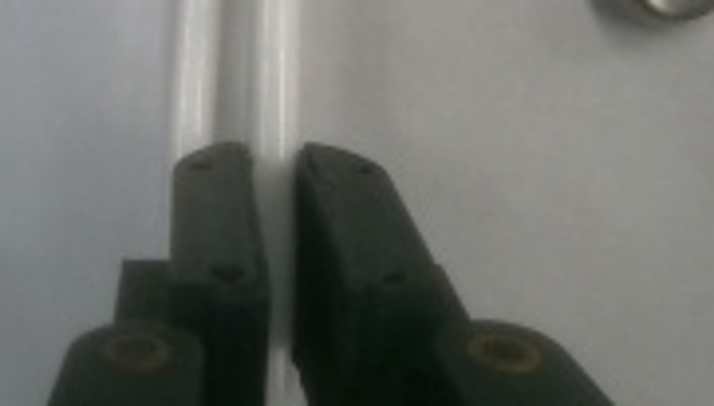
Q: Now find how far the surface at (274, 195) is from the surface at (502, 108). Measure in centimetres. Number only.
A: 4.1
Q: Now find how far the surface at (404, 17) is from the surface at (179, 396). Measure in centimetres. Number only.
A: 7.9
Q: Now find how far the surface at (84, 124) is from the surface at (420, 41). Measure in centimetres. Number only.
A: 5.1
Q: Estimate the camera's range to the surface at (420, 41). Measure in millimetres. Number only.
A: 128
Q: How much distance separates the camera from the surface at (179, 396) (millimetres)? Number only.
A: 62
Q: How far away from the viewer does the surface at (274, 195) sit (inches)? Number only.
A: 4.2
